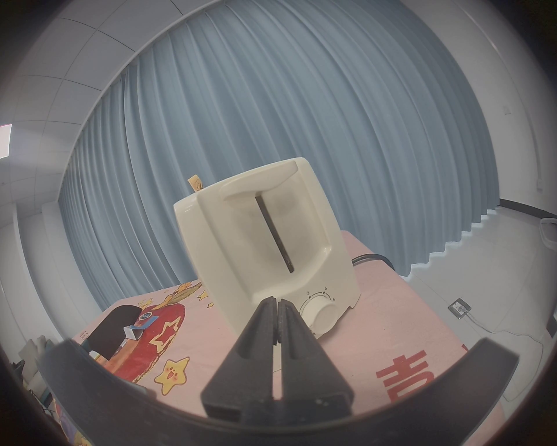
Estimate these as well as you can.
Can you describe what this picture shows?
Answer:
A wide-angle view from a gripper facing a cream-coloured toaster on a pink table covering with cartoon stars and red lettering, in front of a long curtain.
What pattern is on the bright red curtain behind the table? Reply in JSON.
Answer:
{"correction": "The curtain is not bright red; it is a plain greyish blue.", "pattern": "none, just vertical folds"}
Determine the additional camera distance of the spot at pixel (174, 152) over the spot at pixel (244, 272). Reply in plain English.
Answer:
It's 63.6 centimeters deeper.
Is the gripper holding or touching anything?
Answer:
The gripper's fingers look closed with nothing held between them, though they are in front of the toaster and any contact is hard to judge.
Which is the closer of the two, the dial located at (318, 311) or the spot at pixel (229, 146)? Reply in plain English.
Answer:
The dial located at (318, 311) is closer to the camera.
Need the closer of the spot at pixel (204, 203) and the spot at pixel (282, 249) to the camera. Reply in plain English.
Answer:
The spot at pixel (204, 203) is closer.
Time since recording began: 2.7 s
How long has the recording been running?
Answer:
2.7 seconds
